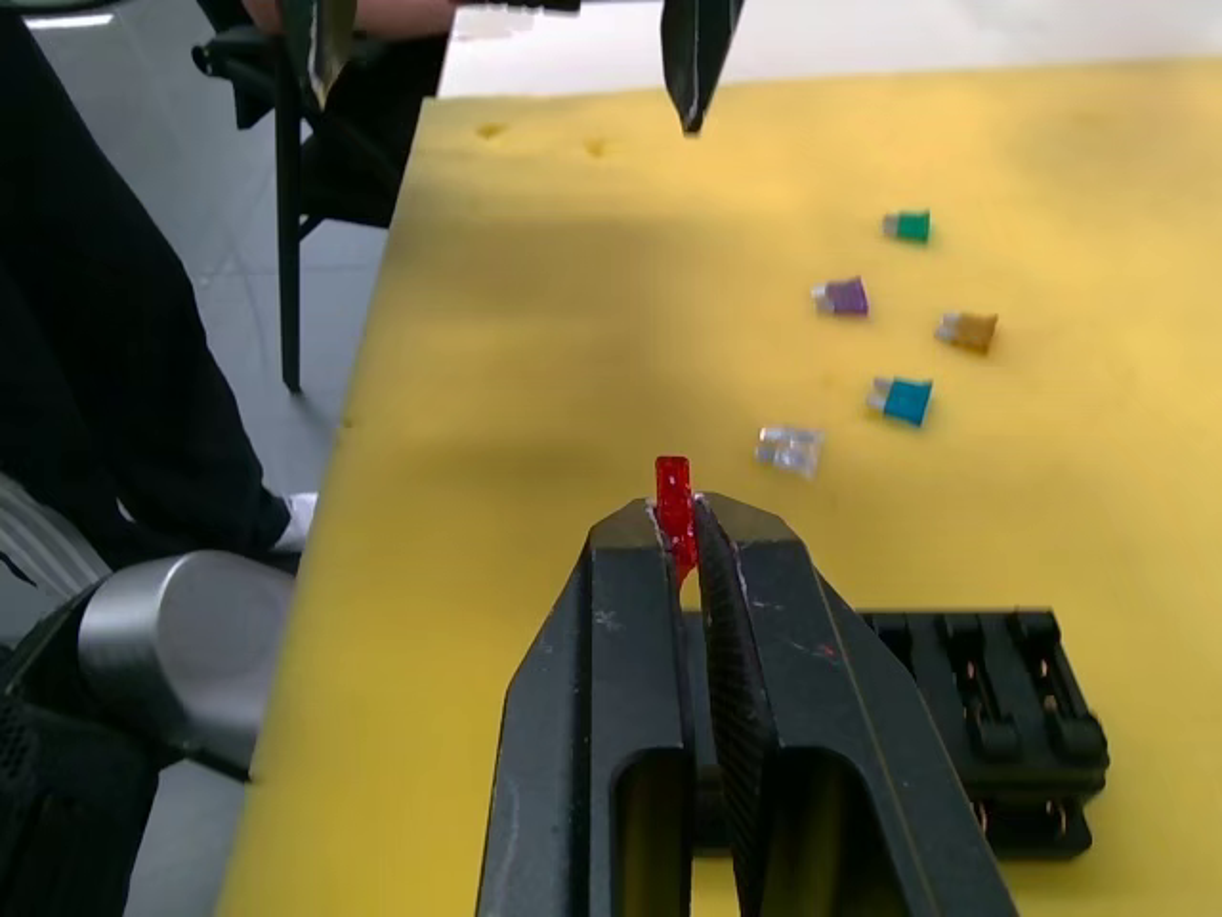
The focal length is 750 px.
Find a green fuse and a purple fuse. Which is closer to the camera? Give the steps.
Green fuse: pixel (909, 224), depth: about 30.7 cm
Purple fuse: pixel (842, 297), depth: about 27.7 cm
Depths: 27.7 < 30.7
Closer to the camera: purple fuse
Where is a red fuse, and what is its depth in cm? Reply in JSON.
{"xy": [676, 511], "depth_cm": 10.0}
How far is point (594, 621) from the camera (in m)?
0.067
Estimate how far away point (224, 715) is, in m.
0.342
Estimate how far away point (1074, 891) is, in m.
0.148
